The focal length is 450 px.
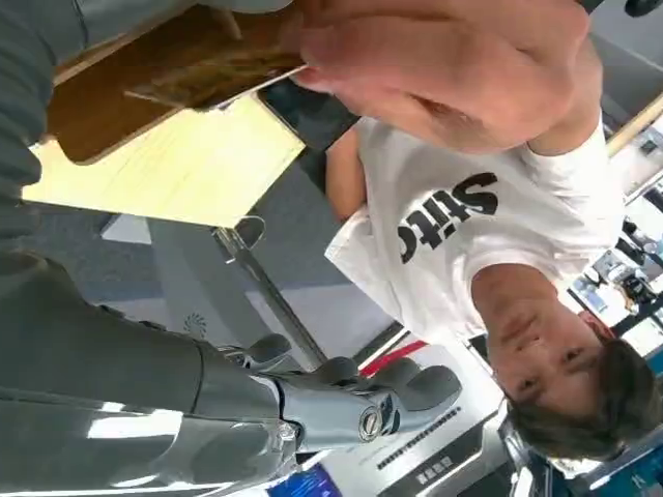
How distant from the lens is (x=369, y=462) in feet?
23.887

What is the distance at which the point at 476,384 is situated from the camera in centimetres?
691.0

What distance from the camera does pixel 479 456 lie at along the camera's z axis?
6.731m

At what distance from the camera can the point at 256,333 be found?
54.29 inches

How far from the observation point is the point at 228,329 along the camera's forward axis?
4.395 ft

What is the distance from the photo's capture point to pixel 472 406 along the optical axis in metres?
6.881

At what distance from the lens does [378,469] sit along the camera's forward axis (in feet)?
23.688
